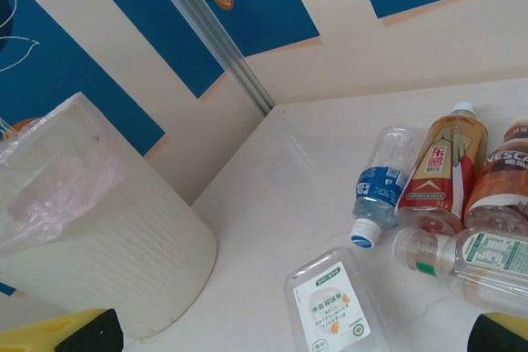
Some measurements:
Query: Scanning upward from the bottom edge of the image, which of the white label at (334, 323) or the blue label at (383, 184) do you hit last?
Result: the blue label
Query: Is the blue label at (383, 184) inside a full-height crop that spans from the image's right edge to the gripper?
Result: yes
